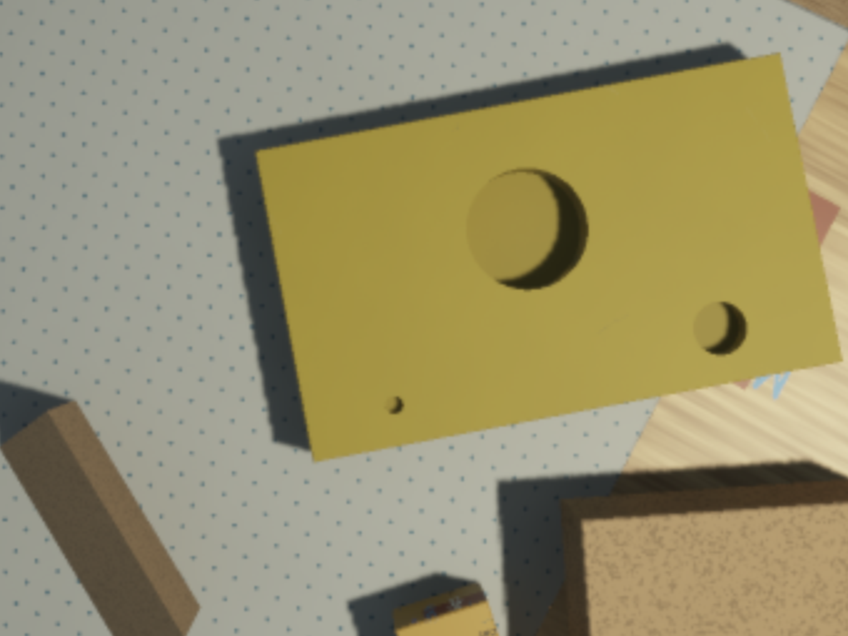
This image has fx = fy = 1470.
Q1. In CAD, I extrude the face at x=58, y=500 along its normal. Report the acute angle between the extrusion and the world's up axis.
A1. 57°

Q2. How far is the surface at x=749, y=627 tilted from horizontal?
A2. 0°

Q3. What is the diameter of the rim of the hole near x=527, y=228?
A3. 1.9 inches

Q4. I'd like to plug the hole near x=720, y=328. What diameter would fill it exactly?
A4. 0.8 inches

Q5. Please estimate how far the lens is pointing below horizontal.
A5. 87°

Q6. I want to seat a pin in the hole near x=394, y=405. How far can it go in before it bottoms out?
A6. 0.2 inches

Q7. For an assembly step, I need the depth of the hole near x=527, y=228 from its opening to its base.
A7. 0.8 inches

